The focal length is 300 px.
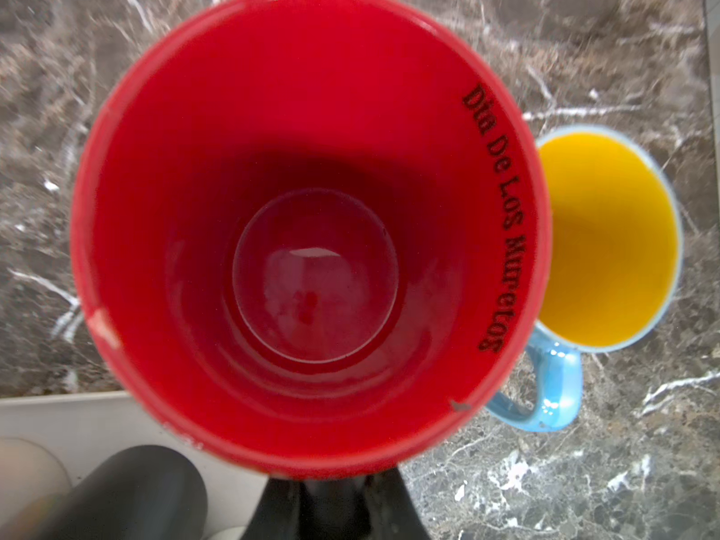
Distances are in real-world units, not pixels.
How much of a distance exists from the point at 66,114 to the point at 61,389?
0.172m

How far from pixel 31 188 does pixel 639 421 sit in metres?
0.486

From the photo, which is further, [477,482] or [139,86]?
[477,482]

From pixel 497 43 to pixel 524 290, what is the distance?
0.274 metres

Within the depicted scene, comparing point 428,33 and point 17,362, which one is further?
point 17,362

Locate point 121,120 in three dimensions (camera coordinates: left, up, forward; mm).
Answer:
(50, 29, 59)

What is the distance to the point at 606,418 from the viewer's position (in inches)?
10.43

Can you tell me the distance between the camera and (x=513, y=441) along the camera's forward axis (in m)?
0.247

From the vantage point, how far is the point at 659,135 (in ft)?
0.945

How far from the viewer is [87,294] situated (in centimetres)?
5.4

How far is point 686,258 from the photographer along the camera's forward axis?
0.948 ft

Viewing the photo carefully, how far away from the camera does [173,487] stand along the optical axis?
17.0 centimetres

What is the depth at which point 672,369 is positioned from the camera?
0.919ft

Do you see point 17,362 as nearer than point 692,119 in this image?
Yes

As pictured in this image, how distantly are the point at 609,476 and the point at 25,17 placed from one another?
0.537m

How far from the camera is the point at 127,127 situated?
0.198ft

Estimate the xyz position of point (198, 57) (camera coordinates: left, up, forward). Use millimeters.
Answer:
(37, 45, 65)

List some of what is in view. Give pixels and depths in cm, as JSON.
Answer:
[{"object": "blue mug", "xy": [605, 239], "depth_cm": 16.0}]
